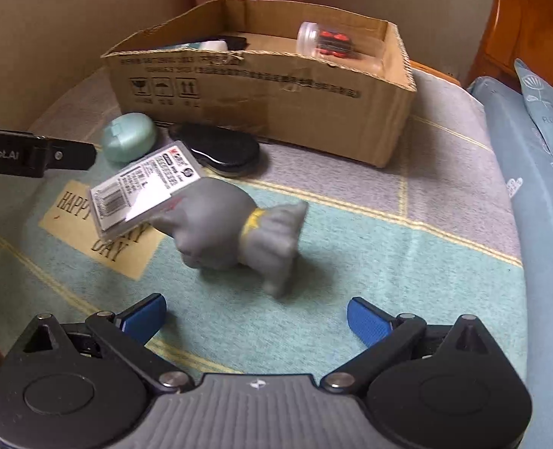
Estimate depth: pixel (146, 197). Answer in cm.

Somewhere near 17.9 cm.

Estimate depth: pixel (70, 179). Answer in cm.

Somewhere near 20.2 cm.

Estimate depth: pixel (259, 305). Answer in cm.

Somewhere near 15.4 cm.

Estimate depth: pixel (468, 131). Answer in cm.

Somewhere near 27.5 cm.

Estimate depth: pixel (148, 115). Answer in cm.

Somewhere near 22.9 cm.

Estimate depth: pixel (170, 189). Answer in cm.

Somewhere near 18.3 cm.

